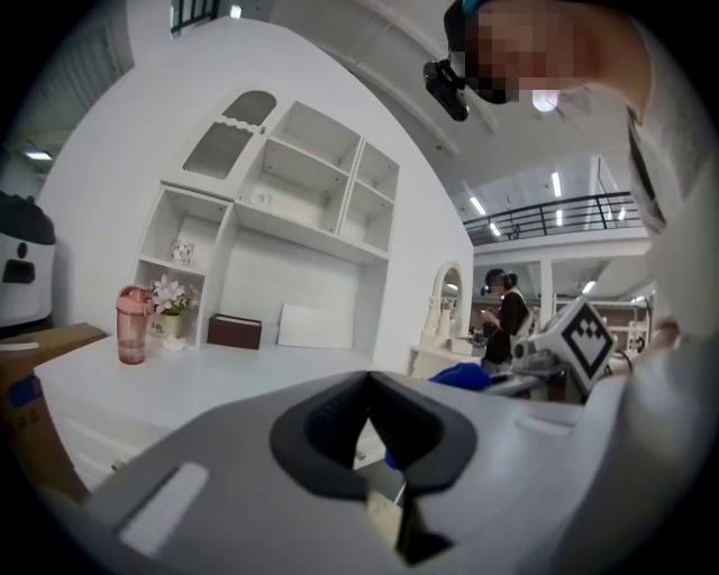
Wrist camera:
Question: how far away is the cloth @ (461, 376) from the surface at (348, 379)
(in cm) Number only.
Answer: 12.0

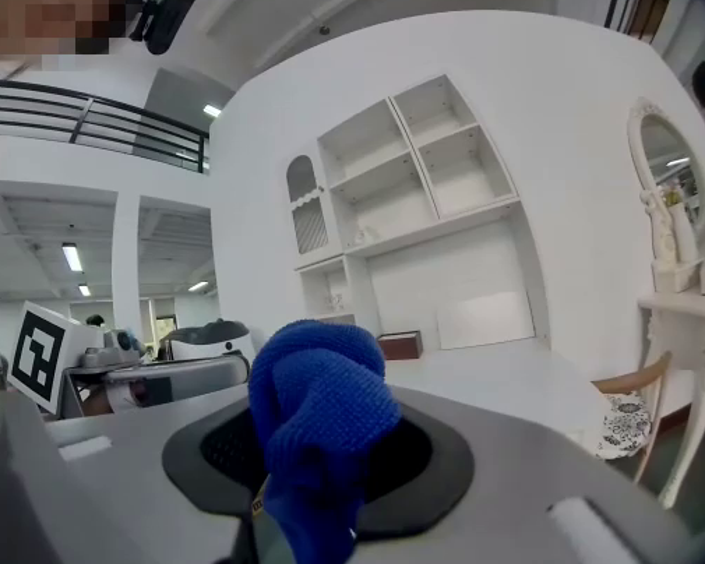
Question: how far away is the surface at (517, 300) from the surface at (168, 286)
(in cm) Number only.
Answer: 570.6

